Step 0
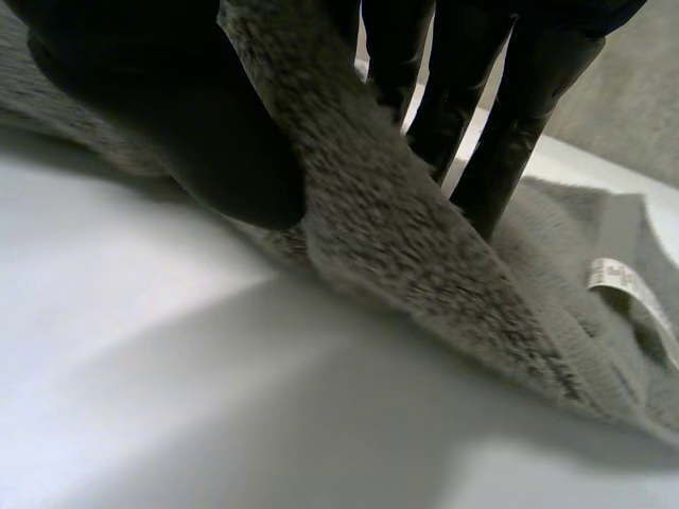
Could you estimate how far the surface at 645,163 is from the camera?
53.5 cm
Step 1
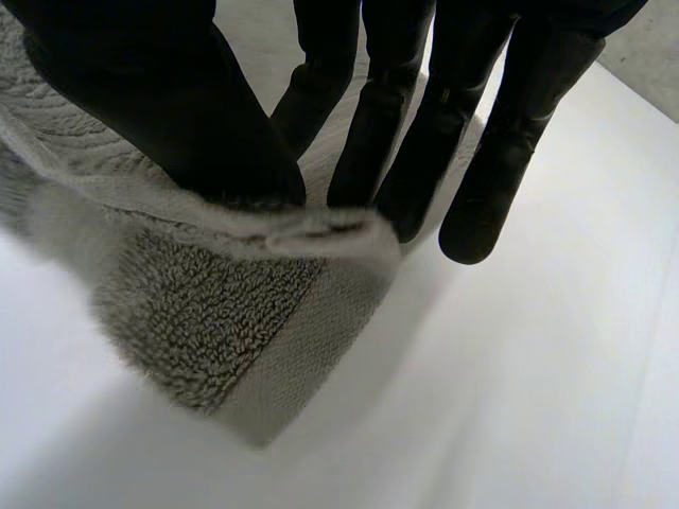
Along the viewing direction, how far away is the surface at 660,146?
45.7 cm
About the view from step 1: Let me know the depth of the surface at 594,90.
48.4 cm
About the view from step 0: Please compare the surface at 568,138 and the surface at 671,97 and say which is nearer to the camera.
the surface at 671,97
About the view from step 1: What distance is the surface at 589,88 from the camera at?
48.2 cm
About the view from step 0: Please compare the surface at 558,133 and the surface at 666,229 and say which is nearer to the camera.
the surface at 666,229
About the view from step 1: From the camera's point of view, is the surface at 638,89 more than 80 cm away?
no
